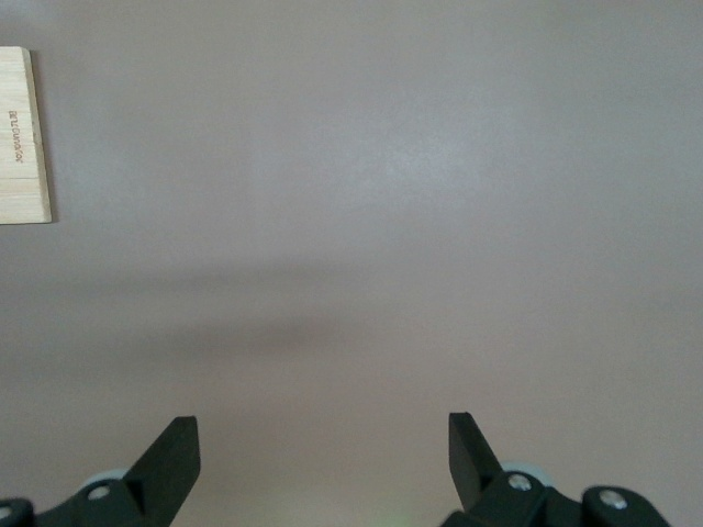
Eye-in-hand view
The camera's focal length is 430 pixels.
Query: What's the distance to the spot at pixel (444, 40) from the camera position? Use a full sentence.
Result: The spot at pixel (444, 40) is at a depth of 0.597m.
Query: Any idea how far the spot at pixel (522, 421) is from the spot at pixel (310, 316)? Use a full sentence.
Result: Measured point to point, the spot at pixel (522, 421) and the spot at pixel (310, 316) are 0.374m apart.
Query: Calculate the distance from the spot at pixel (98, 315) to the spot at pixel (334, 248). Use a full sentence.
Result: The actual distance between the spot at pixel (98, 315) and the spot at pixel (334, 248) is close to 0.374m.
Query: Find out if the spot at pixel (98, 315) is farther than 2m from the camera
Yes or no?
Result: No
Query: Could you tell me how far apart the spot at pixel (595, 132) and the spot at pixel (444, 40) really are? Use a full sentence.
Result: The actual distance between the spot at pixel (595, 132) and the spot at pixel (444, 40) is close to 0.258m.
